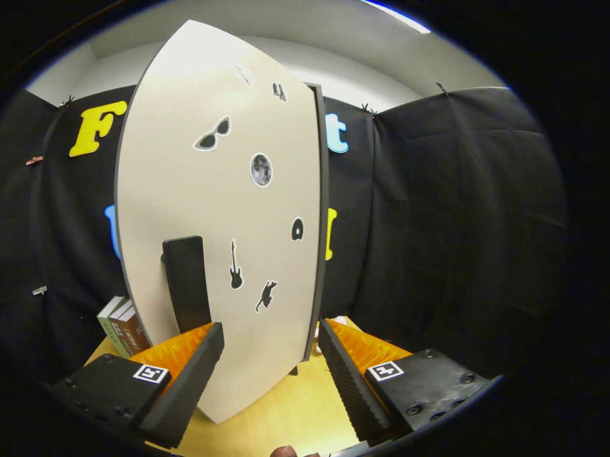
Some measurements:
estimated depth of pixel (414, 239) = 1036 millimetres.
pixel (347, 296) observed depth = 1325 millimetres.
lens-to-pixel (409, 269) distance = 1053 millimetres.
pixel (338, 88) distance to camera = 1173 millimetres.
camera range to pixel (405, 314) = 1029 millimetres.
distance between pixel (338, 88) and pixel (405, 314) = 1756 millimetres.
